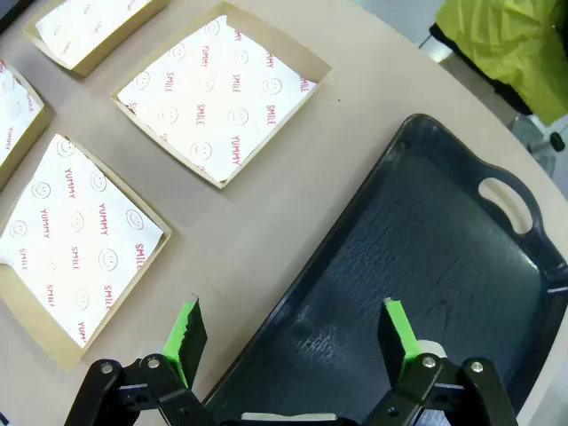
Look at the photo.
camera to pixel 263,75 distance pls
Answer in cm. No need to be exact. 28 cm
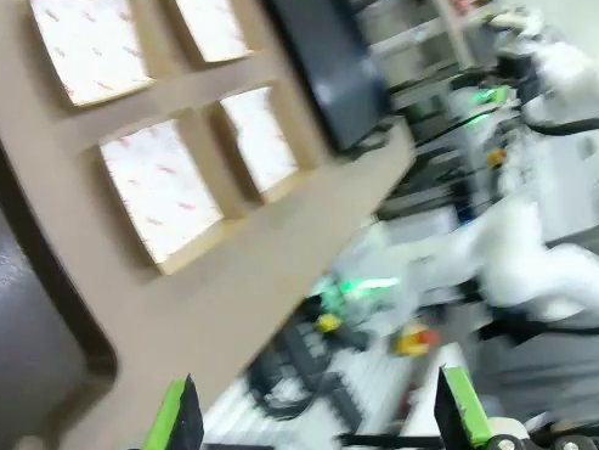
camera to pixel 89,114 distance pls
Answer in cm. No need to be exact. 39 cm
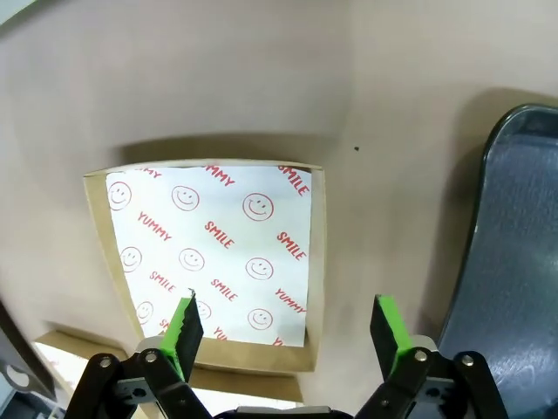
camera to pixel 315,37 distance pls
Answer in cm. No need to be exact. 14 cm
